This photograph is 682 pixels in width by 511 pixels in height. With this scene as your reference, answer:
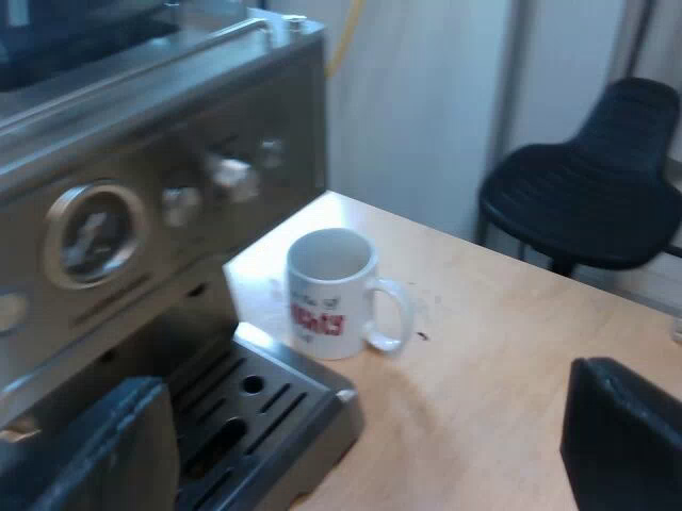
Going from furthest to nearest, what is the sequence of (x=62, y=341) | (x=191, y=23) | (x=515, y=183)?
1. (x=515, y=183)
2. (x=191, y=23)
3. (x=62, y=341)

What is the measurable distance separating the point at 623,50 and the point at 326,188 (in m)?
0.99

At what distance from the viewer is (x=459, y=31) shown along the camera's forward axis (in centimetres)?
124.6

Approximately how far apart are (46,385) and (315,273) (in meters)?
0.35

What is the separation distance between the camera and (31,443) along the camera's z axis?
33.8 centimetres

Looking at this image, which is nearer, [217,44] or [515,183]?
[217,44]

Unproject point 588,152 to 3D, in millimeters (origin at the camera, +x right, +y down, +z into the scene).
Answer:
(432, -216, 1176)

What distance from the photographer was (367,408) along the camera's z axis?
54.3cm

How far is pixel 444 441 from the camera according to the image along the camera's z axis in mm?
518

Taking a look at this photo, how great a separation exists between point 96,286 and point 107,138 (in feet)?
0.20

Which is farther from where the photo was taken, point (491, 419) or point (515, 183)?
point (515, 183)

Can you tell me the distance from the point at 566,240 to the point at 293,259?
0.61 metres

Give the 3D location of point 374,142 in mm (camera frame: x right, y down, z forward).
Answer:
(58, -305, 1514)

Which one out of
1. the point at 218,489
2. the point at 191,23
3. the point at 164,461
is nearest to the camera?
the point at 164,461

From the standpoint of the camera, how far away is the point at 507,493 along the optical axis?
48.1 centimetres

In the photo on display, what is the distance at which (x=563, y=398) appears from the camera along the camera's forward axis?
552 mm

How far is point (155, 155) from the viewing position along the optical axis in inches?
10.63

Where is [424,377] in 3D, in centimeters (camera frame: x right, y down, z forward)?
(6.6, 9.3, 57.0)

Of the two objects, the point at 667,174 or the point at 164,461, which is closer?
the point at 164,461

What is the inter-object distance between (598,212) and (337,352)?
674 mm

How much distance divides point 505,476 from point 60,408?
12.55 inches

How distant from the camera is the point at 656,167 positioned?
44.19 inches

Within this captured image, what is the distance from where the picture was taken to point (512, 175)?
3.845 feet
